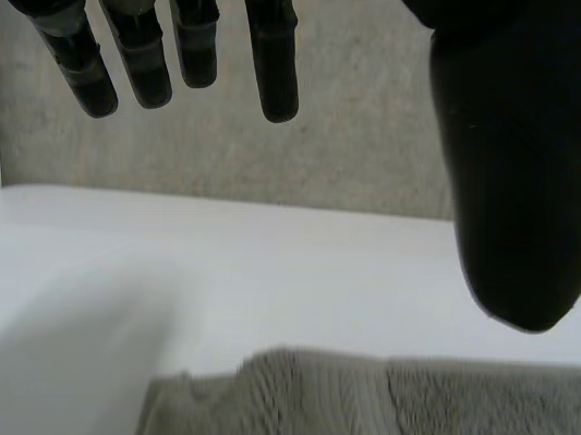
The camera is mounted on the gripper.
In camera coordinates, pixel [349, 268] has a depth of 37.0 centimetres.
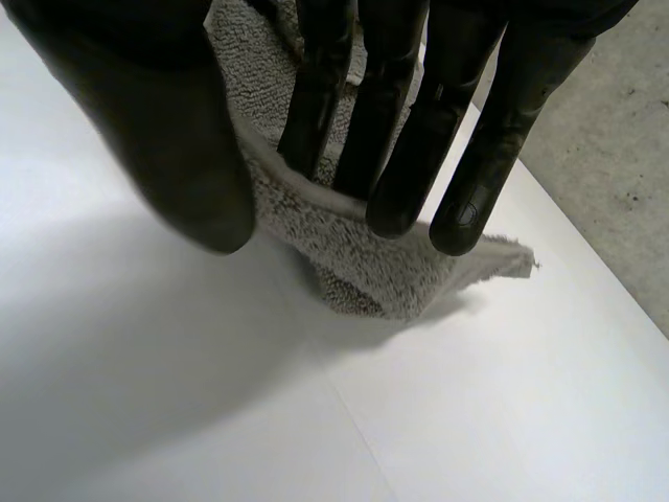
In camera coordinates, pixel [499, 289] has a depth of 32.7 centimetres.
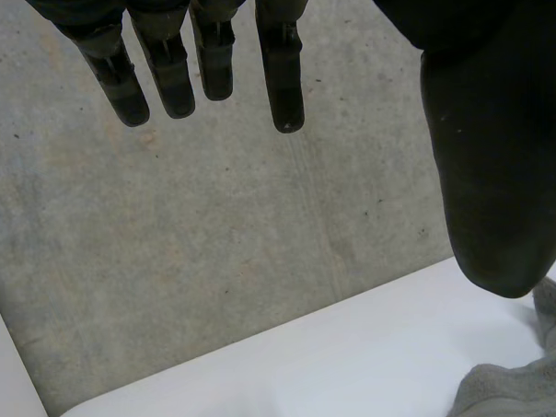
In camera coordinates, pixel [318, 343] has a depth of 59.3 centimetres.
